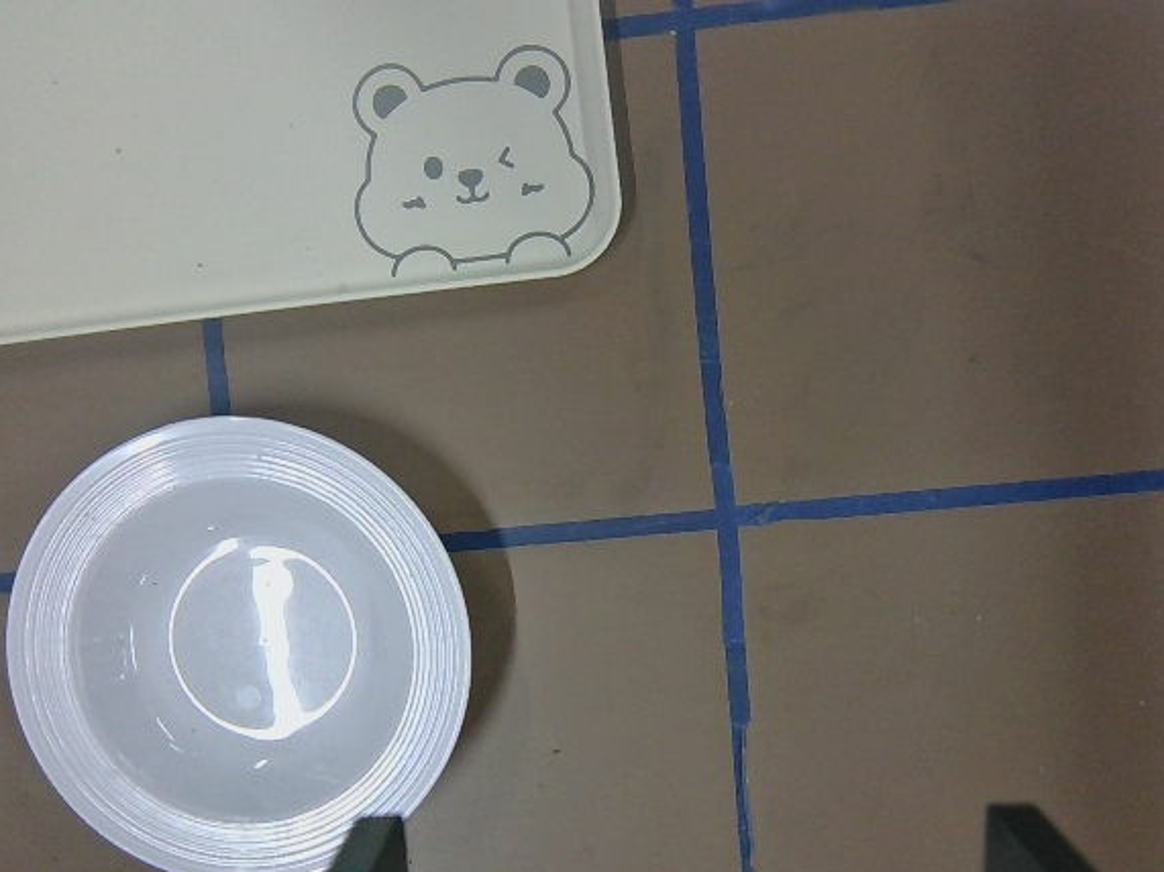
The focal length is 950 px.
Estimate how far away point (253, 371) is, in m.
0.473
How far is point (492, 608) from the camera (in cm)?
47.7
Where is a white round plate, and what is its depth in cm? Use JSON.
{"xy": [241, 636], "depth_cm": 47.8}
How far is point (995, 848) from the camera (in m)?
0.143
